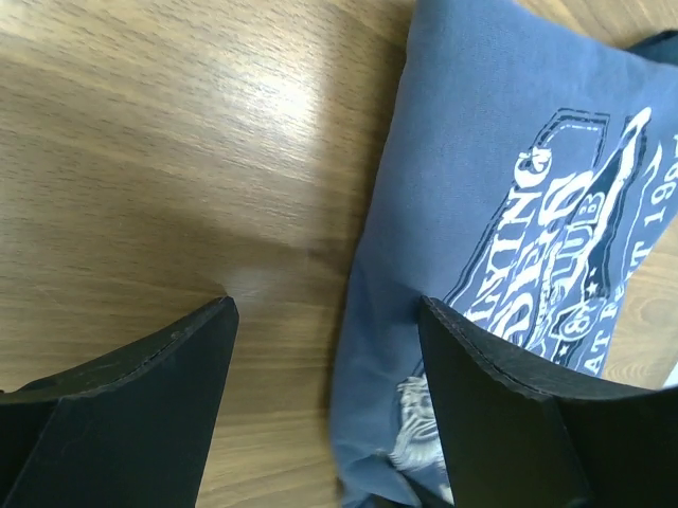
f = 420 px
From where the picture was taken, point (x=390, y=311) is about 15.9 centimeters away.
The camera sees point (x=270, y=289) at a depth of 15.9 centimeters.
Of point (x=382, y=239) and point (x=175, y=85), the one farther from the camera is point (x=382, y=239).
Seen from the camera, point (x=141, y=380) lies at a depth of 7.9 centimeters.
